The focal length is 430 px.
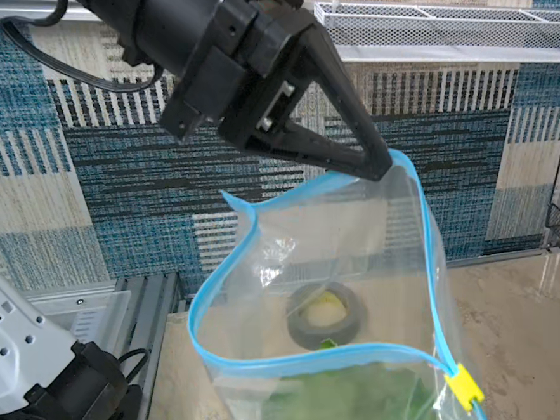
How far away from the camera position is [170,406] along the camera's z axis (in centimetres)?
55.9

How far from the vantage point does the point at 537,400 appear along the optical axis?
486mm

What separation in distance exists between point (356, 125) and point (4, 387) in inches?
13.87

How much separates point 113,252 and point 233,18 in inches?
24.58

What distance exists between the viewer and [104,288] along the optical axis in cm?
76.3

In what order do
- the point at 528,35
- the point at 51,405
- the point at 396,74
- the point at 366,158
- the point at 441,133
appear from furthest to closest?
the point at 441,133, the point at 396,74, the point at 528,35, the point at 51,405, the point at 366,158

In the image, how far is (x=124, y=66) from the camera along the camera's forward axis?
2.024 feet

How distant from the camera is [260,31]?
0.192 metres

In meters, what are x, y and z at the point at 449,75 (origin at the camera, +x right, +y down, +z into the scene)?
(0.268, -0.199, 0.635)

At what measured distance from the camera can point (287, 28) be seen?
19.5 cm

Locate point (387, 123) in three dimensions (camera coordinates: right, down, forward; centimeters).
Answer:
(17.6, -13.0, 66.8)

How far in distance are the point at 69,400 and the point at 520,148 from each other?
719mm

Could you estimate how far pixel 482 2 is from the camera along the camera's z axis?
58.2 cm

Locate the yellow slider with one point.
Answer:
[462,390]

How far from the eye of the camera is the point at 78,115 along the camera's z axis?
0.650 meters

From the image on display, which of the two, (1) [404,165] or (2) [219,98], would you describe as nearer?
(2) [219,98]

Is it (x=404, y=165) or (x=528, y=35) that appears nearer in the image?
(x=404, y=165)

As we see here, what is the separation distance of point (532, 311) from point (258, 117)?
59.5 cm
